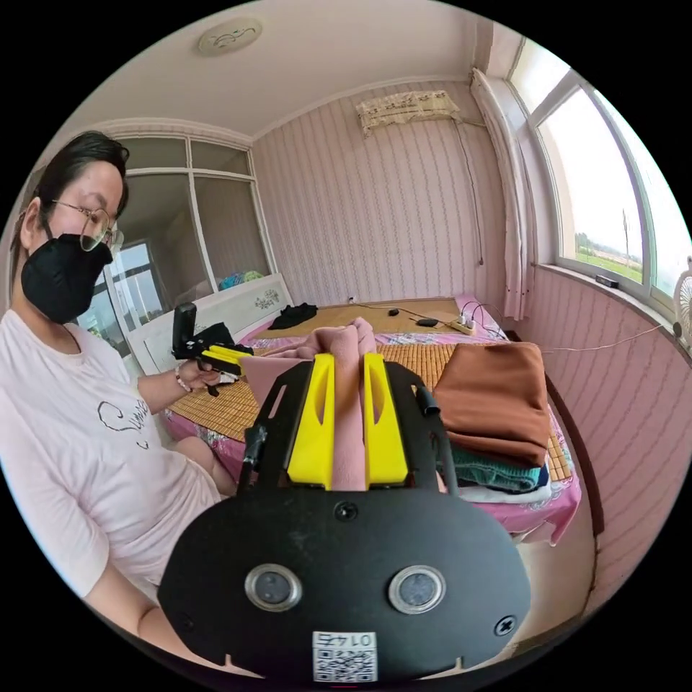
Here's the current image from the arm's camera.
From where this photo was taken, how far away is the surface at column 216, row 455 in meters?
0.7 metres.
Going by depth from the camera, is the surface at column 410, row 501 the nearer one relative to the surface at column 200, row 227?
Yes.
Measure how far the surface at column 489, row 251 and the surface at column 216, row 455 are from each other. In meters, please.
2.6 metres.
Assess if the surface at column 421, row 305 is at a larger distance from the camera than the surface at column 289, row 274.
No.
